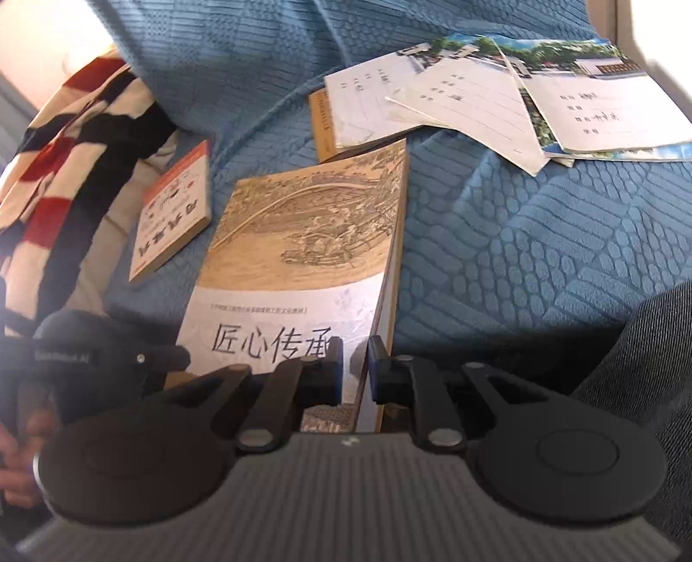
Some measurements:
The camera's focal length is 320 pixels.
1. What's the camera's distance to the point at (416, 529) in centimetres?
3.5
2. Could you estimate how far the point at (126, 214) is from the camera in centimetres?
44.8
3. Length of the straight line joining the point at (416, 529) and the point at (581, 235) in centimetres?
19.2
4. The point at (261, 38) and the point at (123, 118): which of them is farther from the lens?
point at (123, 118)
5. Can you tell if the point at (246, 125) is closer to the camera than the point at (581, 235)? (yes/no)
No
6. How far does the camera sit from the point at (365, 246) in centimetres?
21.5
